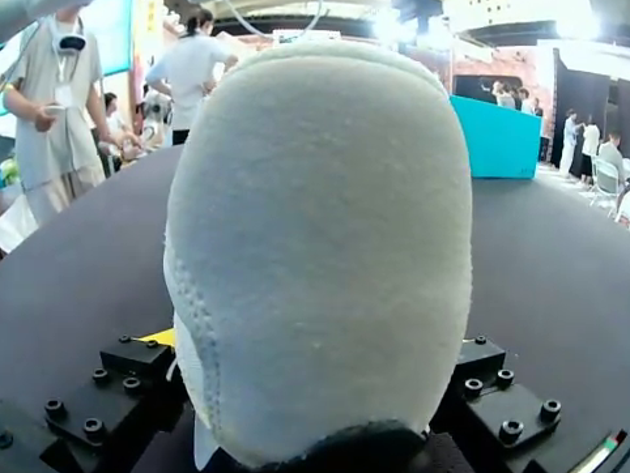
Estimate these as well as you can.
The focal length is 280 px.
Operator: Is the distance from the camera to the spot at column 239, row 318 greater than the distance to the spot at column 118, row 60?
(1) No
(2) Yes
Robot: (1) No
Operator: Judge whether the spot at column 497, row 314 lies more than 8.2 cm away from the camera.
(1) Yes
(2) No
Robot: (1) Yes
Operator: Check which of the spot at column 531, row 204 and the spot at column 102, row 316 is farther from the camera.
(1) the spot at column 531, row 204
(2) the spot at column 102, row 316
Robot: (1) the spot at column 531, row 204
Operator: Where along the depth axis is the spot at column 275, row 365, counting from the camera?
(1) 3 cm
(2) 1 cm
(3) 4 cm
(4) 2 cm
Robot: (3) 4 cm
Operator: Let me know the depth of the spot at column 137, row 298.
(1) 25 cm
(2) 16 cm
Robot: (2) 16 cm
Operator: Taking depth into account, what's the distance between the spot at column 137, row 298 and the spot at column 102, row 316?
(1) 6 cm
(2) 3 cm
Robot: (2) 3 cm
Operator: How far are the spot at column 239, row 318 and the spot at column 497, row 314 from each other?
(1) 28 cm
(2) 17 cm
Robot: (2) 17 cm
